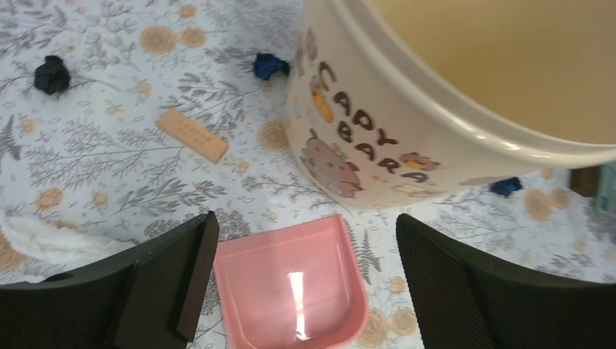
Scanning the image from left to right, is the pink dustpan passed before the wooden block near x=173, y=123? No.
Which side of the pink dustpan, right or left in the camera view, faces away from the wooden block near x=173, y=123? Right.
